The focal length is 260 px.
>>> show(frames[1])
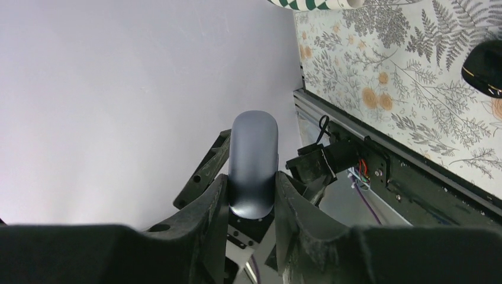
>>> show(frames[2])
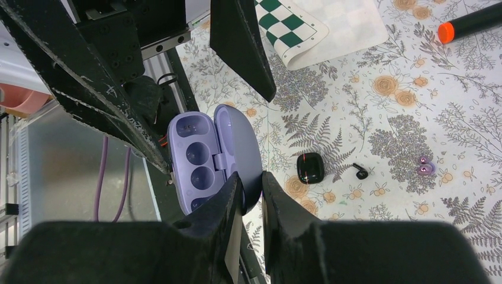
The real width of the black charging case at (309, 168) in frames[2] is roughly 1.8 inches.
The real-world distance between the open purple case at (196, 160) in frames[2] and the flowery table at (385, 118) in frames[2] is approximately 15.3 inches.
